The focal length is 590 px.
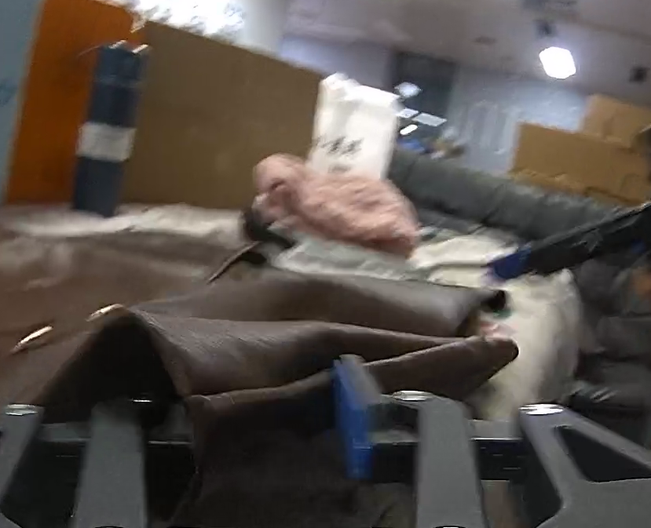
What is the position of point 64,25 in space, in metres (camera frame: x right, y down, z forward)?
(-0.318, -0.290, 0.621)

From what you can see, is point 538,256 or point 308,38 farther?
point 308,38

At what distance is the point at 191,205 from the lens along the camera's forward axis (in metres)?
0.890

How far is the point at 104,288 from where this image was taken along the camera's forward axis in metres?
0.387

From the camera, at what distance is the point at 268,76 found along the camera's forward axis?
3.065ft

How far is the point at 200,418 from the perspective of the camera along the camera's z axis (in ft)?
0.313

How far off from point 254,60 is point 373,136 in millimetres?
354

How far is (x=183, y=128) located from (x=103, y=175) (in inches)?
8.25

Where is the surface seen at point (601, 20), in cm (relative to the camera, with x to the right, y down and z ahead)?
(244.4, -206.4, 437.5)

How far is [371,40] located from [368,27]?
14.6 cm

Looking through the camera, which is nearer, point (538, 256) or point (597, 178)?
point (538, 256)

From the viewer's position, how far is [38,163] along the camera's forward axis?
2.162ft

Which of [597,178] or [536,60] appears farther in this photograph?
[536,60]

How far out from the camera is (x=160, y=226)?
0.696 meters

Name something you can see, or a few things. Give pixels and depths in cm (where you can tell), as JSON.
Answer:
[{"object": "fluffy pink garment", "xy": [343, 203], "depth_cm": 75.0}, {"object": "brown coat", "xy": [280, 340]}]

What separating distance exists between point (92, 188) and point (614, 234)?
0.584 meters

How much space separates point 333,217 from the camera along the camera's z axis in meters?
0.715

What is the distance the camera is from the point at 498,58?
205.79 inches
